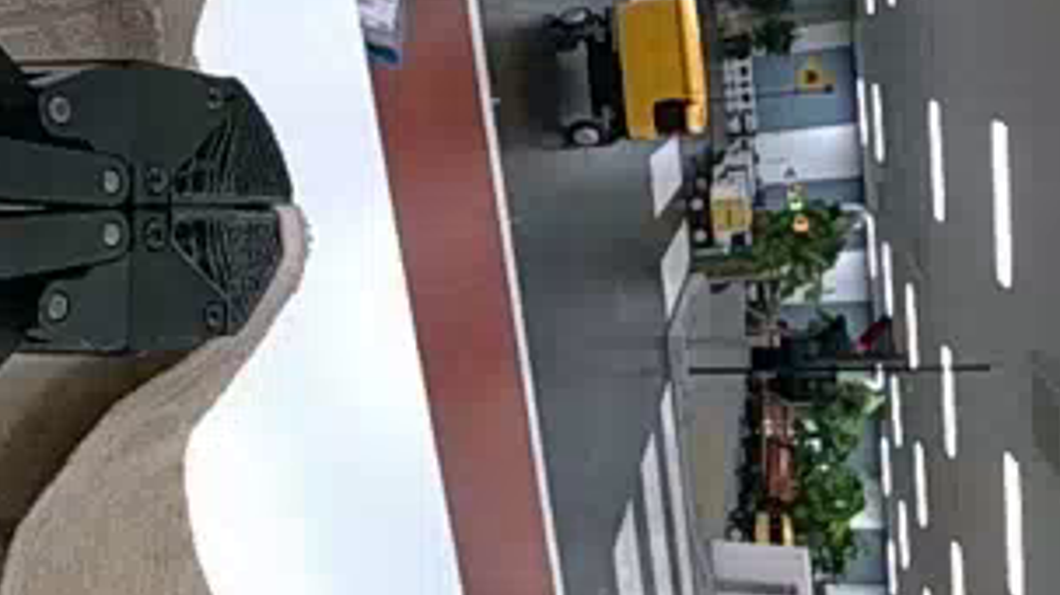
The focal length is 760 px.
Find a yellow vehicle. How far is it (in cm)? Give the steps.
Position in the image: (631, 92)
Edge pixels: (621, 5), (638, 137)
Apparent size = sqrt((638 - 621)^2 + (137 - 5)^2) = 133 px
Physical size ≈ 69.4 cm
Depth = focal length * physical size / apparent size = 760 * 69.4 / 133 = 396.6 cm
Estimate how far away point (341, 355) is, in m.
0.532
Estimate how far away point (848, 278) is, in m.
10.369
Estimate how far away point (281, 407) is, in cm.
47.0
